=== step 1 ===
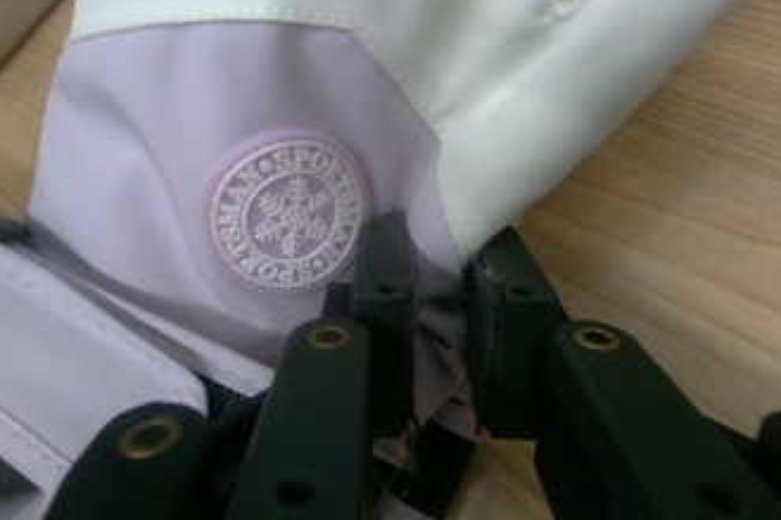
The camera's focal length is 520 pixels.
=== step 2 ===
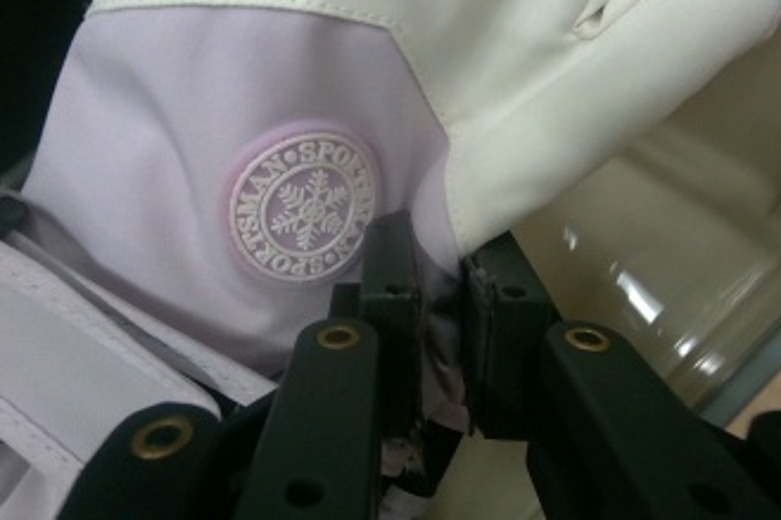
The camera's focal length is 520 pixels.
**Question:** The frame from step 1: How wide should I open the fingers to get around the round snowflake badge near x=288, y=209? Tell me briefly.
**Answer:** Roughly 2.6 cm.

